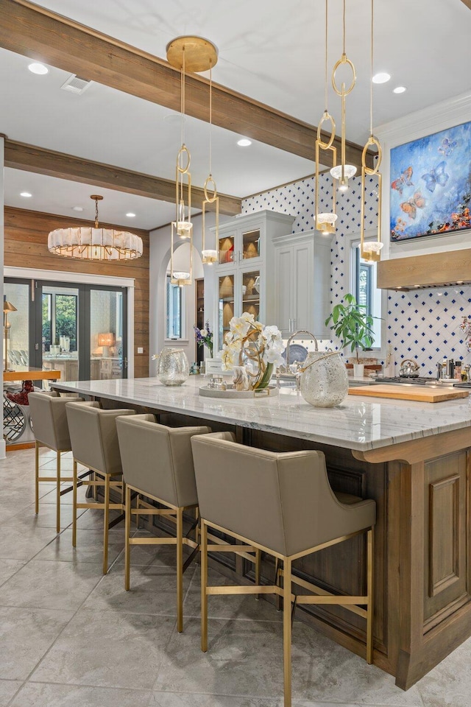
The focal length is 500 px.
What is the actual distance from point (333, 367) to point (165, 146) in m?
3.68

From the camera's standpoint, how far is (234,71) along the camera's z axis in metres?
3.54

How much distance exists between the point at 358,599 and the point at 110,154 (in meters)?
4.81

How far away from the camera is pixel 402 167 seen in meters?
4.32

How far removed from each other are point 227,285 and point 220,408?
161 inches

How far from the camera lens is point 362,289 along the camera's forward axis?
5.30 metres

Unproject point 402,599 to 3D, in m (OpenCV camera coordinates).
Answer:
(0.56, 0.82, 1.68)

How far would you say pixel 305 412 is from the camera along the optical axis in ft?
6.78

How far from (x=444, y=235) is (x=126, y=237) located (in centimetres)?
342

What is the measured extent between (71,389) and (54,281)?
4871 mm

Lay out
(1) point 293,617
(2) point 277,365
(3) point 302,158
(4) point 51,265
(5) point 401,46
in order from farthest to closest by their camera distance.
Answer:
(4) point 51,265 > (3) point 302,158 > (5) point 401,46 > (2) point 277,365 > (1) point 293,617

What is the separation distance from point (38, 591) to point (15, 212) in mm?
6235

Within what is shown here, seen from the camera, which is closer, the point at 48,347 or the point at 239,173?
the point at 239,173

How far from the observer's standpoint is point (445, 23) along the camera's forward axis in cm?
302

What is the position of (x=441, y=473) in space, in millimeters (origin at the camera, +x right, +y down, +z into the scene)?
(753, 439, 1831)

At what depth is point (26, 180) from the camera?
598cm

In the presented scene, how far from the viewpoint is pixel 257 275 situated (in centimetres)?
571

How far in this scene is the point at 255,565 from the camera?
231 centimetres

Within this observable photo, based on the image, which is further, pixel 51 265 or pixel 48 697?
pixel 51 265

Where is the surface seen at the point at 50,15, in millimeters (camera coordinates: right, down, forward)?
(-1081, -1976, 2932)

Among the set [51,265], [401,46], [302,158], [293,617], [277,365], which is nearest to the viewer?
[293,617]

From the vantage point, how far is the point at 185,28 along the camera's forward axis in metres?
3.08
